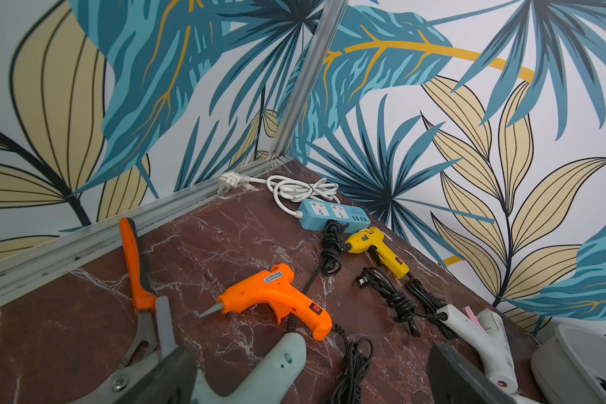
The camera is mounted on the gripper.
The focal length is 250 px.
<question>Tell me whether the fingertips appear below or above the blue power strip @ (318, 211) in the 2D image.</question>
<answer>below</answer>
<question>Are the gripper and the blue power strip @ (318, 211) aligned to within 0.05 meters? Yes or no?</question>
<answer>no</answer>
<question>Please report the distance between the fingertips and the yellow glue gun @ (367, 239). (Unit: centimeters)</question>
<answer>39.8 centimeters</answer>
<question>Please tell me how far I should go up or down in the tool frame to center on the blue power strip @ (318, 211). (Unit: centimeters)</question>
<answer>down by 11.3 centimeters</answer>
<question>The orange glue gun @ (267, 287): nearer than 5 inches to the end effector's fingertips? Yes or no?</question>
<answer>no</answer>
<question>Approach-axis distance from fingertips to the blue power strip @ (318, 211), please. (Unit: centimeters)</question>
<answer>35.0 centimeters</answer>
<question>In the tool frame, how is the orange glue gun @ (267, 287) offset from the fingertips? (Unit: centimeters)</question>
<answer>left by 5.4 centimeters, down by 12.0 centimeters and forward by 16.8 centimeters</answer>
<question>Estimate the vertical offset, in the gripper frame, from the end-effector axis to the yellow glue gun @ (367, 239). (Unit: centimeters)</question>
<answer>down by 16.6 centimeters</answer>
